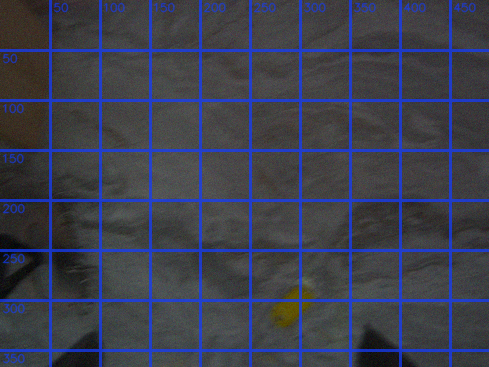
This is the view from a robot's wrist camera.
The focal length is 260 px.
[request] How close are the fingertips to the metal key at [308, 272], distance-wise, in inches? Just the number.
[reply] 8.1
